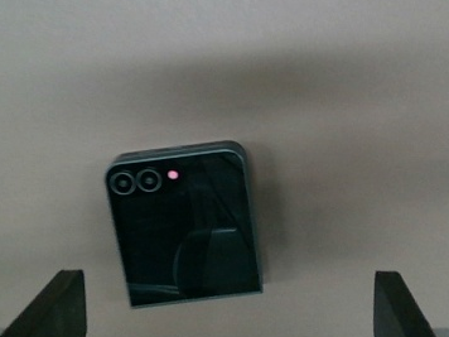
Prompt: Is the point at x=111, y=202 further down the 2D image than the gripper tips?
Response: no

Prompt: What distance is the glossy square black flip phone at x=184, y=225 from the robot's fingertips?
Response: 91mm

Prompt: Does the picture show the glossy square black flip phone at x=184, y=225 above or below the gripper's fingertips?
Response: above

